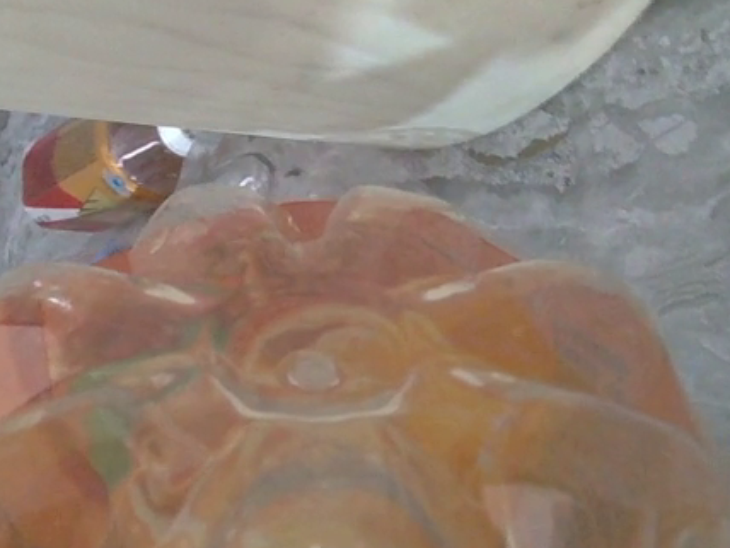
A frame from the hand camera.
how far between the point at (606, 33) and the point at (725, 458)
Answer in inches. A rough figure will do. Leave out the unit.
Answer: 5
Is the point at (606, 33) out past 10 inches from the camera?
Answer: No
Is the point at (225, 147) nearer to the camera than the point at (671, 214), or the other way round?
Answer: point at (671, 214)
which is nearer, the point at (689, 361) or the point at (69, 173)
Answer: point at (689, 361)
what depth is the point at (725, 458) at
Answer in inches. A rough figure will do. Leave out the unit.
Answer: 8
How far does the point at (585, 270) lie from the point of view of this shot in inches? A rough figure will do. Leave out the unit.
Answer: 9
